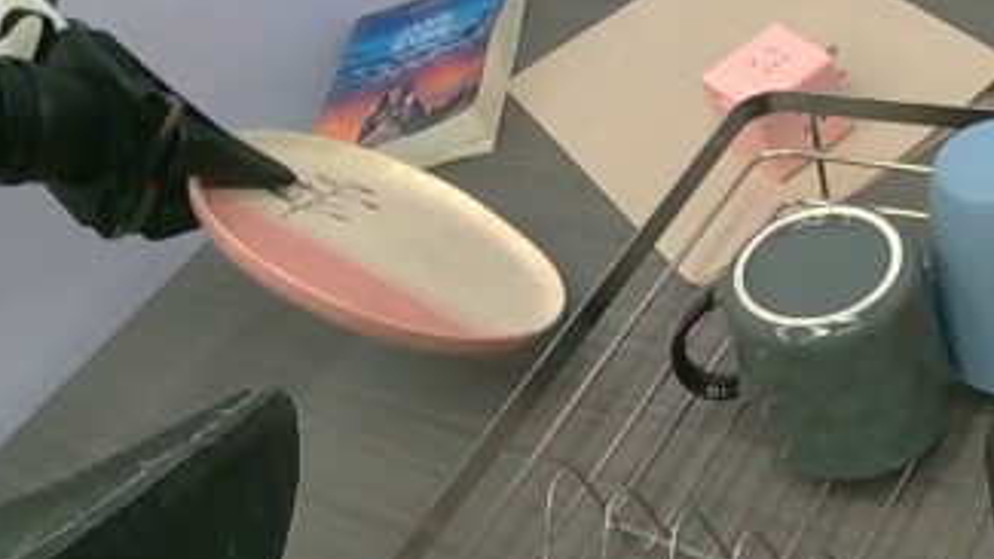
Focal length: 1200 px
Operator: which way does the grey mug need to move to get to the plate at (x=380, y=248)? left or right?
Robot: Left
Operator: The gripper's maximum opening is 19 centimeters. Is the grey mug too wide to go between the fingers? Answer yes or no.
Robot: No
